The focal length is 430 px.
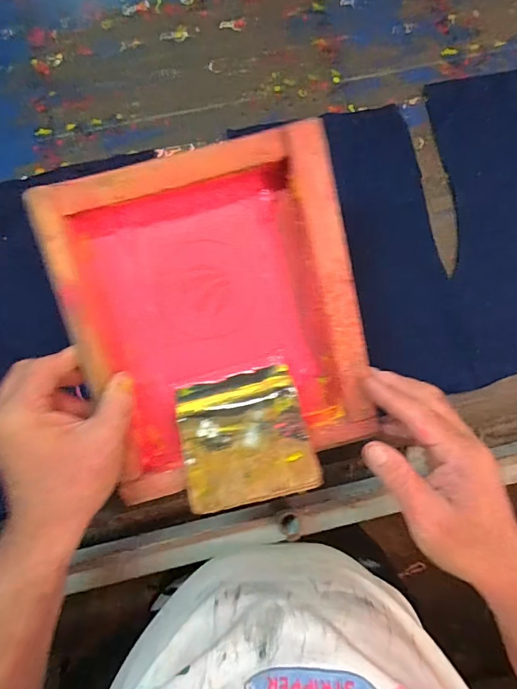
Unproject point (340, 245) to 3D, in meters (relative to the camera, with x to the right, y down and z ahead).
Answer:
(0.065, -0.078, 0.337)

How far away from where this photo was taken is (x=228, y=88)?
51.2 cm

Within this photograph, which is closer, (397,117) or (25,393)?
(25,393)

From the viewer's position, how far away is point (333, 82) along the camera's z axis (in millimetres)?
514

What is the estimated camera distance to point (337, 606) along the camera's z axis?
1.074ft

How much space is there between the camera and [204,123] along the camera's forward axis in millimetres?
502

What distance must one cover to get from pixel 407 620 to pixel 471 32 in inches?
25.54

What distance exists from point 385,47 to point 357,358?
416 millimetres

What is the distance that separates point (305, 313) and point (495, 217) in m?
0.281

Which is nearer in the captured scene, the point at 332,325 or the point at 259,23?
the point at 332,325

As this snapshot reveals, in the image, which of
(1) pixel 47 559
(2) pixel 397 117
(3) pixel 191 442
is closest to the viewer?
(1) pixel 47 559

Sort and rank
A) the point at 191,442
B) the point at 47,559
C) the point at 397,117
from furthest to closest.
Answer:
the point at 397,117 → the point at 191,442 → the point at 47,559

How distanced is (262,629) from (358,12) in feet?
2.168

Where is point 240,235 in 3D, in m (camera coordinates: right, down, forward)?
(-0.015, -0.095, 0.375)

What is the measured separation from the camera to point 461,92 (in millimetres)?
516

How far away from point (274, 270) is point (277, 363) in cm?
8.3

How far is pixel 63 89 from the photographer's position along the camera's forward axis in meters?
0.508

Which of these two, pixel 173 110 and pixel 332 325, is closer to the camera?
pixel 332 325

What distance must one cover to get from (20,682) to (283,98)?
0.595 m

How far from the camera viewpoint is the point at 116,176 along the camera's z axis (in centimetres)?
33.0

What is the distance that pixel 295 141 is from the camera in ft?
1.056

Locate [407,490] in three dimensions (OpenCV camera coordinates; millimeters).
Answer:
(104, 102, 300)

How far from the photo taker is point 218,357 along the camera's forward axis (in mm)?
393
